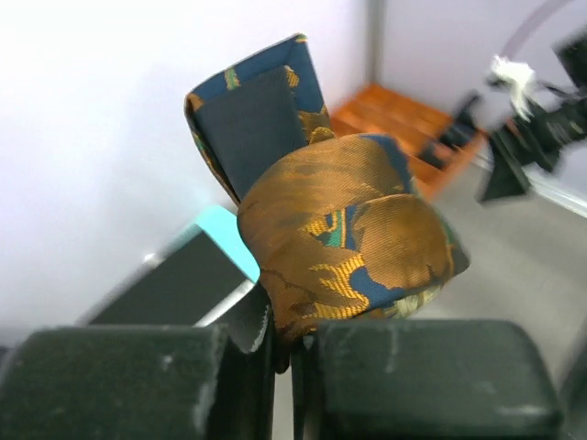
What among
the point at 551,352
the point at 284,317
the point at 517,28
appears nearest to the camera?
the point at 284,317

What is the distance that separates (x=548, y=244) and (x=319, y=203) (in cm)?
76.9

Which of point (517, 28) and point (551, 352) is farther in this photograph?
point (517, 28)

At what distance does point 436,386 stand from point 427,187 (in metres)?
0.832

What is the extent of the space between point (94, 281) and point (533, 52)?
3.153ft

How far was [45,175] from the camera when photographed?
53.3 centimetres

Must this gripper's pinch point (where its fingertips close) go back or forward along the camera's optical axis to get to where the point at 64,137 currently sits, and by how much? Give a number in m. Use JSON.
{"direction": "forward", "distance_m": 0.376}

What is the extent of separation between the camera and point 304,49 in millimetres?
140

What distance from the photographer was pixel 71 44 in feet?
1.555

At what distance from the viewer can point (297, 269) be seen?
9.5cm

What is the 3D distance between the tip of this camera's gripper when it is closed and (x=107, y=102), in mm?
524

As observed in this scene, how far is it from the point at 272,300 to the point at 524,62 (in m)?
0.846

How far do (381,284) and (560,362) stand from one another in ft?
2.174

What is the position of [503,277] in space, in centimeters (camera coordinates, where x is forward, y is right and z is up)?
(66.7, 39.1, -10.3)

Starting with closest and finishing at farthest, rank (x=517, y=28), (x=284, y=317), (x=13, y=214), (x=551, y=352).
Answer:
(x=284, y=317)
(x=13, y=214)
(x=551, y=352)
(x=517, y=28)

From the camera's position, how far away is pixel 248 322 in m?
0.084

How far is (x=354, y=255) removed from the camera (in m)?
0.093

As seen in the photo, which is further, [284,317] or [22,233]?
[22,233]

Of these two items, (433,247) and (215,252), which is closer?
(433,247)

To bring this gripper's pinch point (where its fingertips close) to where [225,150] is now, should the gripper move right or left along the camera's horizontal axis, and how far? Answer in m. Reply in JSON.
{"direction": "left", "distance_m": 0.026}

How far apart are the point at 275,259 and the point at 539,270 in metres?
0.734

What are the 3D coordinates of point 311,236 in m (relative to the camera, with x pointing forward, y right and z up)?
(0.096, 0.004, -0.004)

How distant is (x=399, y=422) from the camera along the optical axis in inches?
1.16

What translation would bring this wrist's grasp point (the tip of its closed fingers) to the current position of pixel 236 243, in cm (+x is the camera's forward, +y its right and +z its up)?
(62.5, -12.2, -2.8)

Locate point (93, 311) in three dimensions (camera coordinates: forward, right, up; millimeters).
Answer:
(728, -411, -182)

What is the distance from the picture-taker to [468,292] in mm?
660

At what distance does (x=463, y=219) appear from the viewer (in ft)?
2.471
